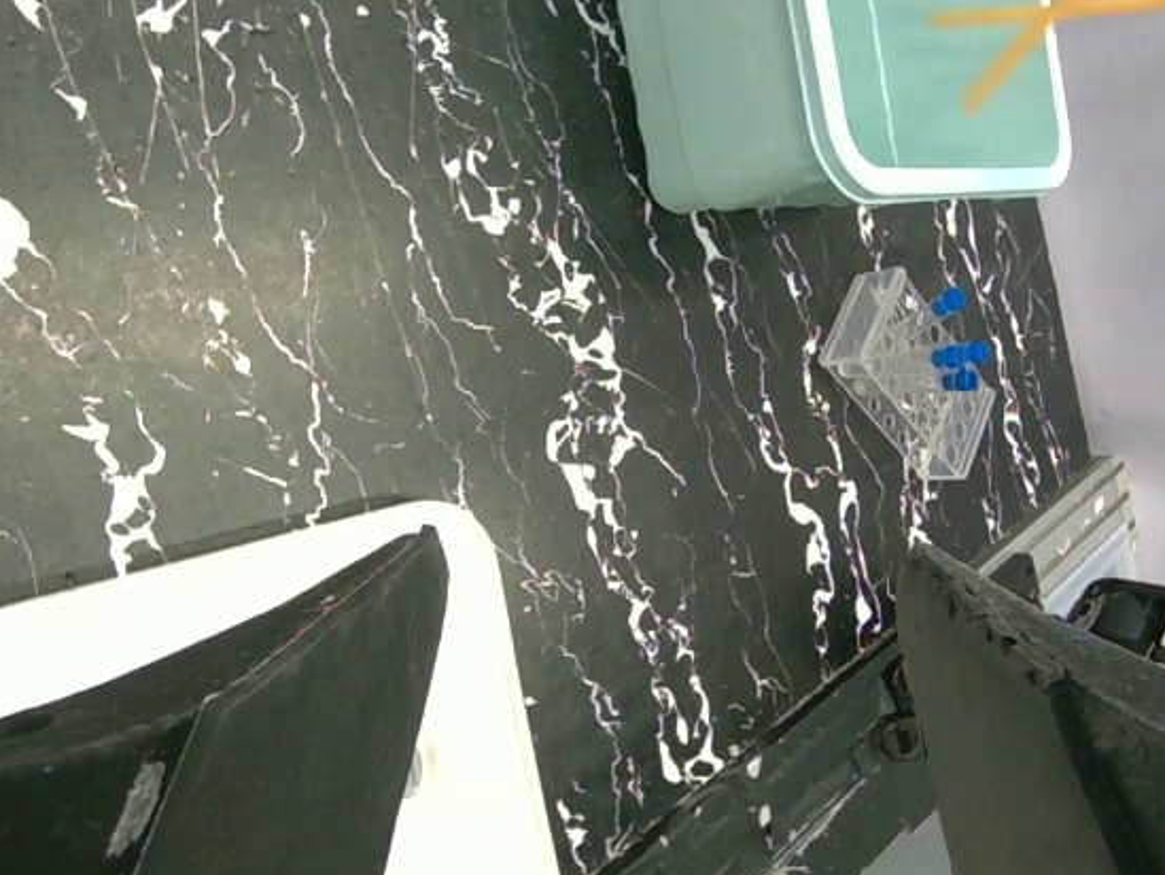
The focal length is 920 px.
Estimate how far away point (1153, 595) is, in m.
0.577
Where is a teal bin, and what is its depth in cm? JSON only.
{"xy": [803, 83], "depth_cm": 37.0}
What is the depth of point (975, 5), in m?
0.515
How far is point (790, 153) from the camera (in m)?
0.393
